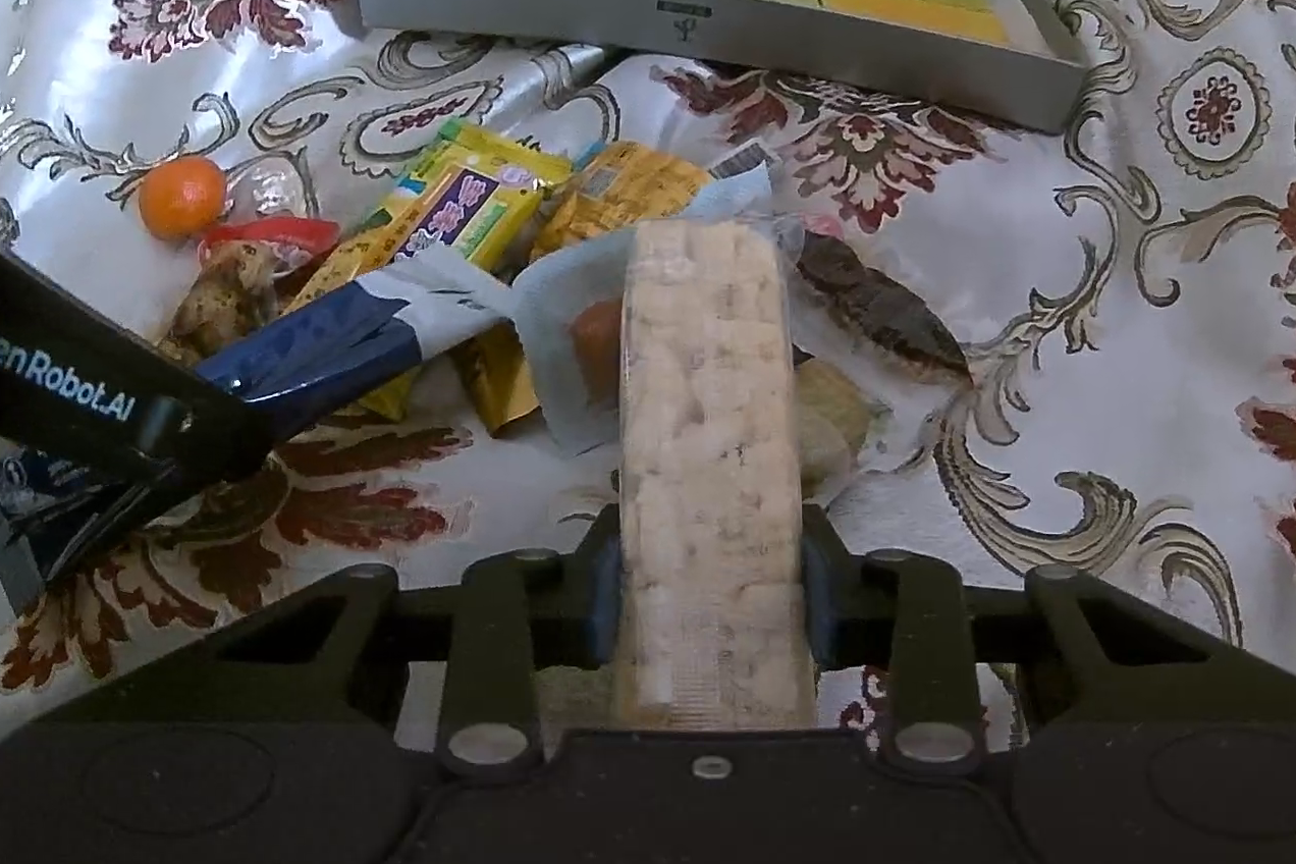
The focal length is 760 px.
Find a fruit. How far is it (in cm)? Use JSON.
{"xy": [185, 192], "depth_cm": 23.5}
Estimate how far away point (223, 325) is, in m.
0.21
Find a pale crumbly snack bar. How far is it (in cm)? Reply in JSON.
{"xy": [712, 634], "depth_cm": 11.4}
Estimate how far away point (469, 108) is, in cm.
27.9
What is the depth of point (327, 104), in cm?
31.1
